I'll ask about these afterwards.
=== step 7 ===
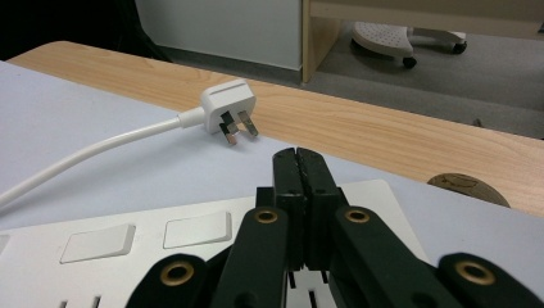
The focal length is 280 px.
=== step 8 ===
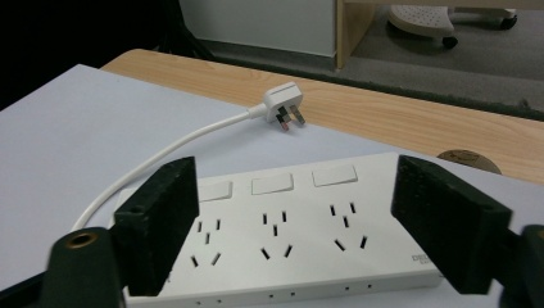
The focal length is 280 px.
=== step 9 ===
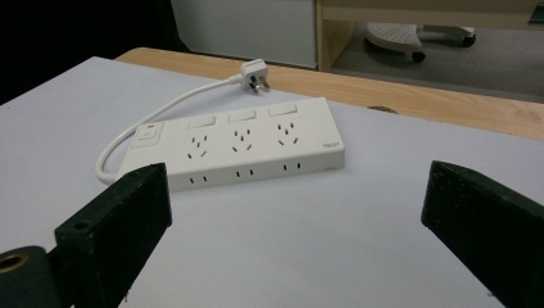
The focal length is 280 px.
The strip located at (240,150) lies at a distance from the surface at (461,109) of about 27.0 cm.
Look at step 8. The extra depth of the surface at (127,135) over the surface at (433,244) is 22.4 cm.
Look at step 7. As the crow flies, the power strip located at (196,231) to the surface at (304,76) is 133.2 cm.
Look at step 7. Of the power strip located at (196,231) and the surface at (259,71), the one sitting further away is the surface at (259,71).
